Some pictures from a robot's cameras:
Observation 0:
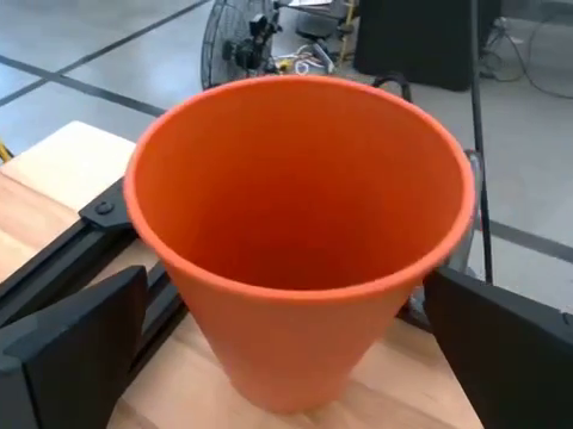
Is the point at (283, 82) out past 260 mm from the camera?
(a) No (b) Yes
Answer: (a)
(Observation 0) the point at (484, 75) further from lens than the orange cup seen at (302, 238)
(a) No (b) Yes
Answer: (b)
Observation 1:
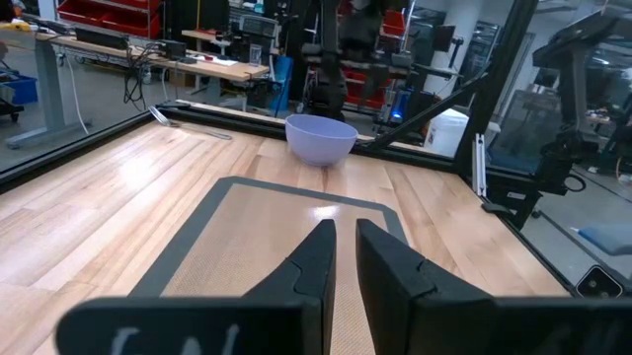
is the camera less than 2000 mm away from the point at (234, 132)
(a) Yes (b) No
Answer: (a)
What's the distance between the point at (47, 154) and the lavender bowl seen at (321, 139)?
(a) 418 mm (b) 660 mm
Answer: (a)
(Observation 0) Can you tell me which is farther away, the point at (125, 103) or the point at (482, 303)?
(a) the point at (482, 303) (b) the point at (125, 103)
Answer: (b)
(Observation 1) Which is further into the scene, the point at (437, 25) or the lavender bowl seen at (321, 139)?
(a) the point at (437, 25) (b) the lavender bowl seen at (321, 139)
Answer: (a)
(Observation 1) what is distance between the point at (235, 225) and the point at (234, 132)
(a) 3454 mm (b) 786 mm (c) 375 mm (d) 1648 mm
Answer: (c)
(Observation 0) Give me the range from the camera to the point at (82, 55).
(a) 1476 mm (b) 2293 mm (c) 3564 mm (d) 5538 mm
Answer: (b)
